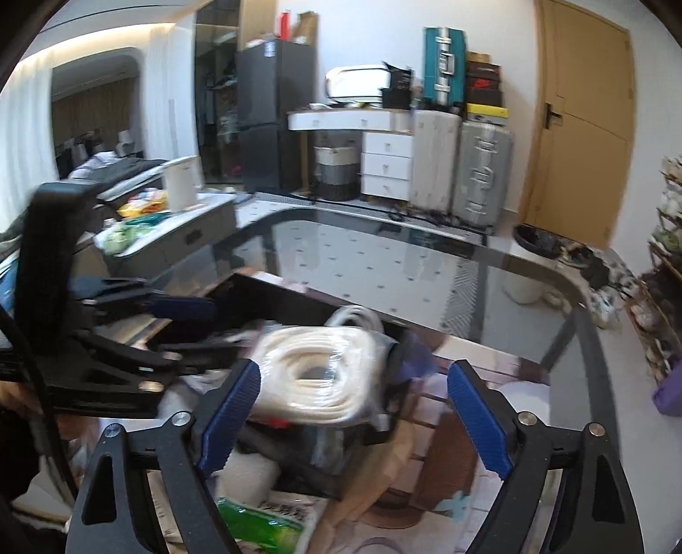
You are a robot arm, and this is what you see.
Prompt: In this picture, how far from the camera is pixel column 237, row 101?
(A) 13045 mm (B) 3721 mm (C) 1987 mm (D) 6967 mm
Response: (C)

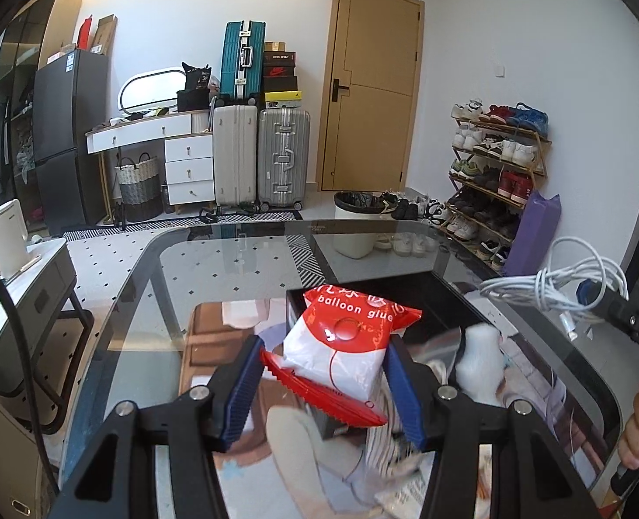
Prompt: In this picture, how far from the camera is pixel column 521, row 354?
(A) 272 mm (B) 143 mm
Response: (A)

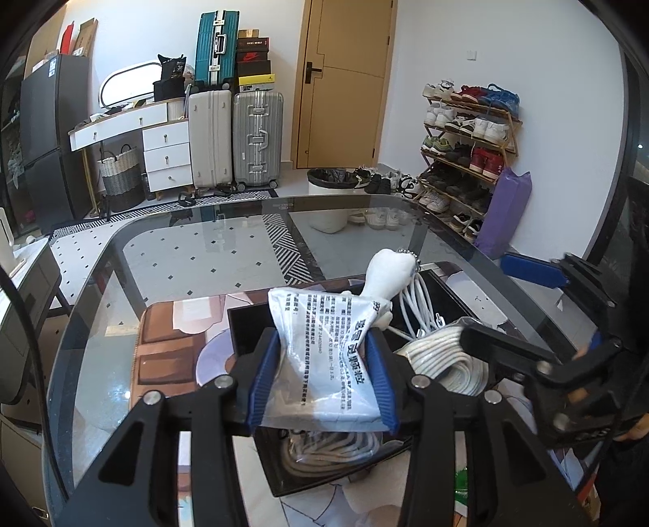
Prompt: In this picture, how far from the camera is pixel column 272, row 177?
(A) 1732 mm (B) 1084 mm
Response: (A)

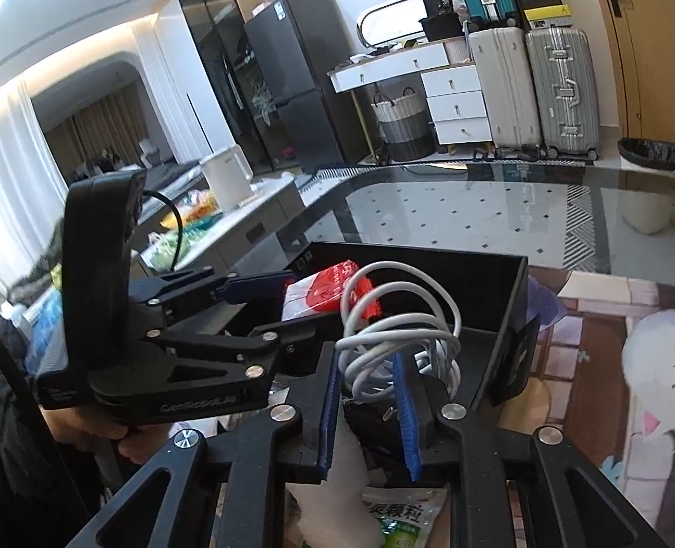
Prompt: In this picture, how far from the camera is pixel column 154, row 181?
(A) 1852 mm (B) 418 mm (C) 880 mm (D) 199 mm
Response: (A)

